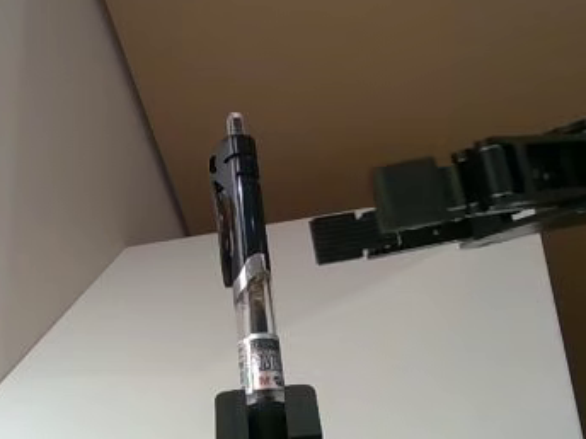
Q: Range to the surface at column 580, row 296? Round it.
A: ~35 inches
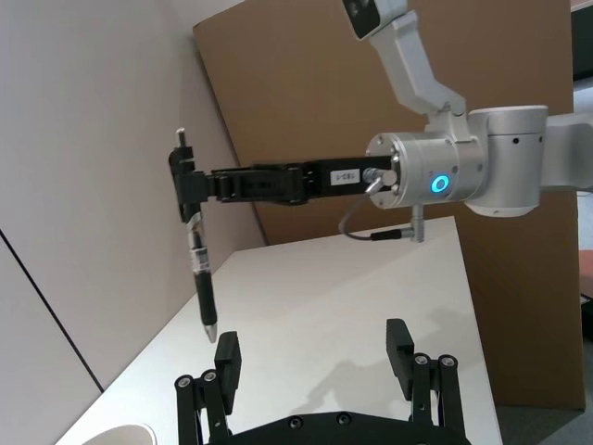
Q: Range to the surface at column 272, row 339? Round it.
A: ~21 inches
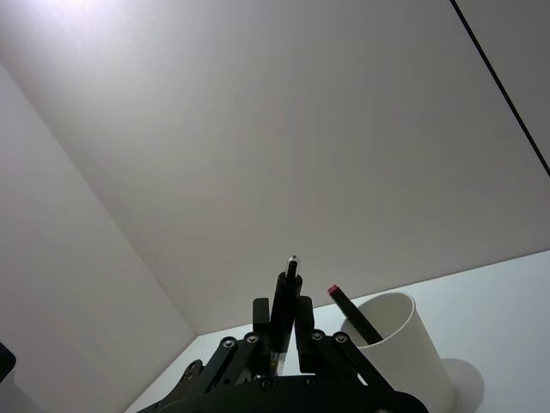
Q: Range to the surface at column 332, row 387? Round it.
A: ~4 inches
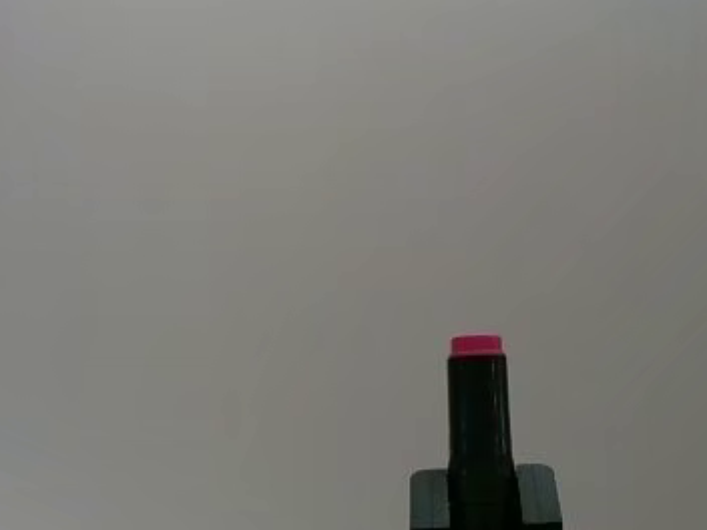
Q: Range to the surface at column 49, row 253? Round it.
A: ~22 inches
